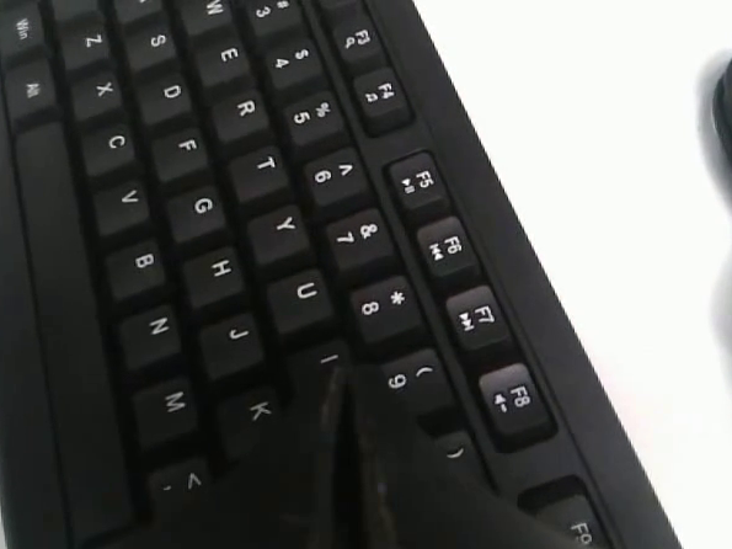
fingertip distance (the keyboard at 192,222) ... 7cm
